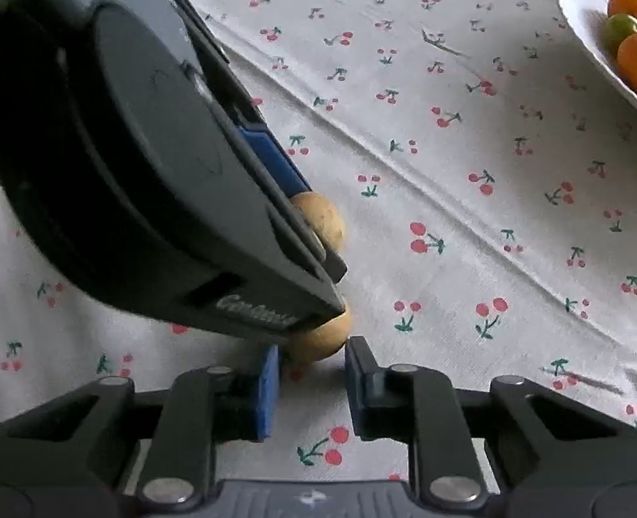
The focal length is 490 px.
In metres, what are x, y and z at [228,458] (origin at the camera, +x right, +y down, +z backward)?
(-0.030, 0.068, -0.153)

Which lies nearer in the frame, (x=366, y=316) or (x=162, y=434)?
(x=162, y=434)

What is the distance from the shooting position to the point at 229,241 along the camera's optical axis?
6.1 cm

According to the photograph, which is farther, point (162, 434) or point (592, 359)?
point (592, 359)

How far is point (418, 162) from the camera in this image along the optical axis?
21.8cm

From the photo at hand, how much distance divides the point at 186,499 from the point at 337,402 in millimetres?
112

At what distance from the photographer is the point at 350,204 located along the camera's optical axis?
20.7 centimetres

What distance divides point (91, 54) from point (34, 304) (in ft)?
0.540

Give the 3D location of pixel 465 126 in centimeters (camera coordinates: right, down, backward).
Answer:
(7.5, -6.7, -23.2)

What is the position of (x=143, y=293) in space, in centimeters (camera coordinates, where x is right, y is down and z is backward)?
(-2.3, 0.5, -6.0)

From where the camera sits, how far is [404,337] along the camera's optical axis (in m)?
0.177

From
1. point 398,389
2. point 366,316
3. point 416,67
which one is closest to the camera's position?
point 398,389

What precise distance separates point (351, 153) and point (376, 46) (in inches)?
3.44

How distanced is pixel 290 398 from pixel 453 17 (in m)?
0.256

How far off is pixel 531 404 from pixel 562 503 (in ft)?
0.108

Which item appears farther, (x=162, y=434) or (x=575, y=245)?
(x=575, y=245)

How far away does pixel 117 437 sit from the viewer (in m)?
0.076

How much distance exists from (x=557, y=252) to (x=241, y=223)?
0.566 ft

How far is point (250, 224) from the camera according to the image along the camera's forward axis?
0.236 feet

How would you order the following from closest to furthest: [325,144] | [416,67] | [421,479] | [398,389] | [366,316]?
[421,479], [398,389], [366,316], [325,144], [416,67]

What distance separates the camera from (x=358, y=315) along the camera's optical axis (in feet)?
0.595

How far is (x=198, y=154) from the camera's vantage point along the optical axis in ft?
0.212

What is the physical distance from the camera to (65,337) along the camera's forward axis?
170 mm
